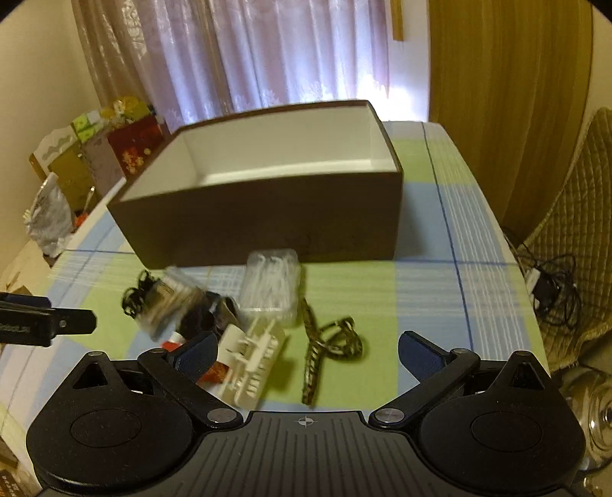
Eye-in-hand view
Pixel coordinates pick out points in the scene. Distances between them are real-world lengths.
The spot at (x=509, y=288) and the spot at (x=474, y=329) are 7.8 cm apart.
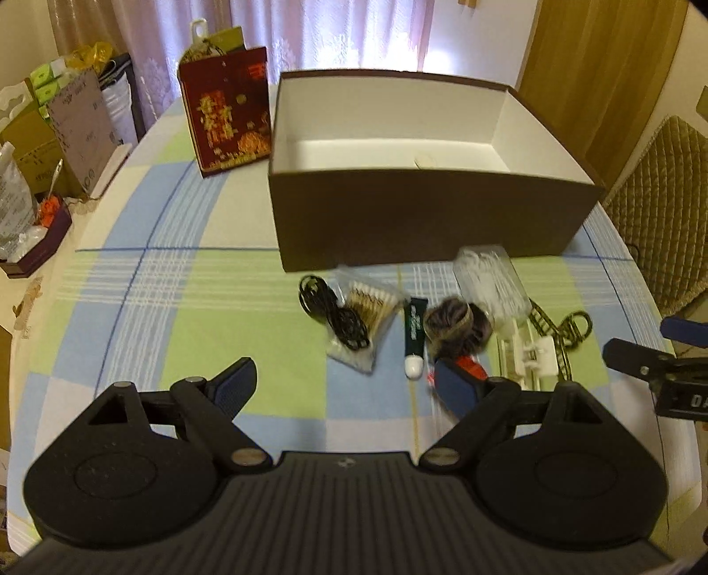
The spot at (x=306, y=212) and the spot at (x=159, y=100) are 155.7 cm apart.
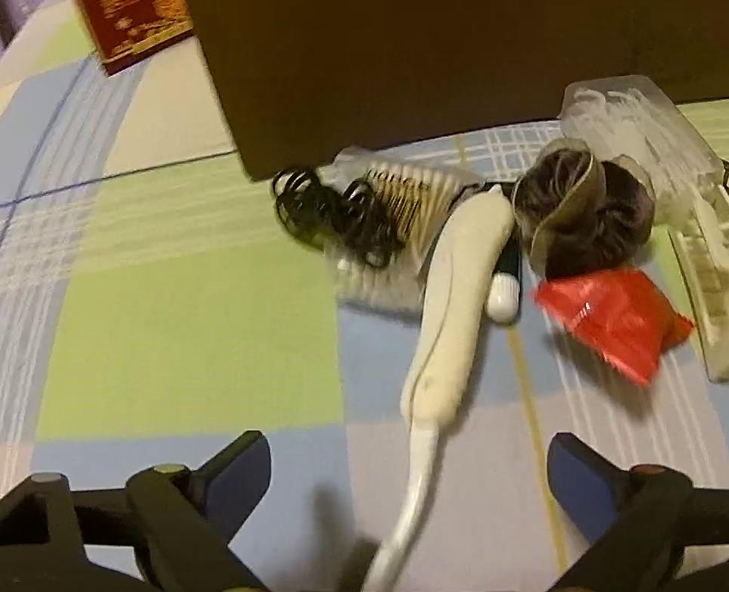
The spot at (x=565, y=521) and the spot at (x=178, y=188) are 25.3 cm apart.
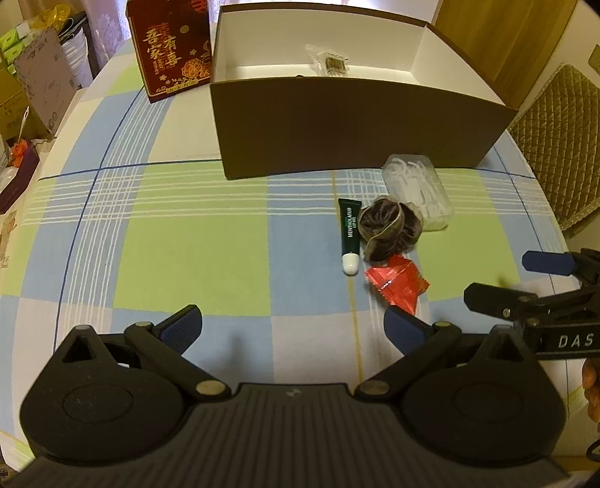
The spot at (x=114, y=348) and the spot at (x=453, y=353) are 11.8 cm apart.
